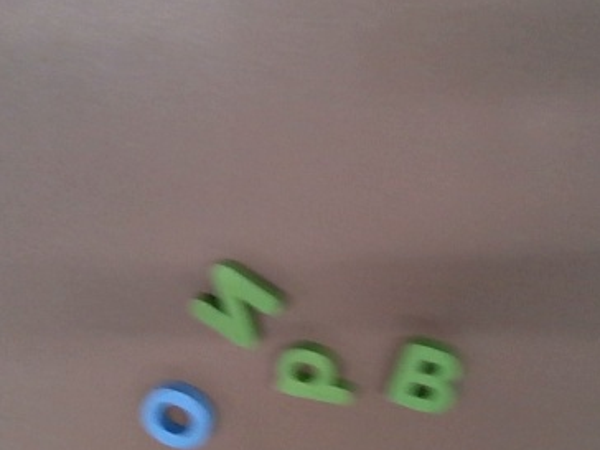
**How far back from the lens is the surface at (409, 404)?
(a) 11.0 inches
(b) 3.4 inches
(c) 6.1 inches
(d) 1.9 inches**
(a) 11.0 inches

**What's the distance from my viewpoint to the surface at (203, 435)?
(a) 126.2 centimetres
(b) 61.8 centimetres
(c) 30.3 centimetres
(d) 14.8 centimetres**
(c) 30.3 centimetres

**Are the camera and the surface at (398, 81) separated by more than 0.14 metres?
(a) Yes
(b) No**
(a) Yes

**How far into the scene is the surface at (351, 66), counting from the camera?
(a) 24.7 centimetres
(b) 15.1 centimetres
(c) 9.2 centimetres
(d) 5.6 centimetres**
(a) 24.7 centimetres

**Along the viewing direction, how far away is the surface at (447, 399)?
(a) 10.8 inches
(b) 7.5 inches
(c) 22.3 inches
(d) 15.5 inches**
(a) 10.8 inches

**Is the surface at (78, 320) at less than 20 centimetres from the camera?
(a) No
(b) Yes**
(a) No

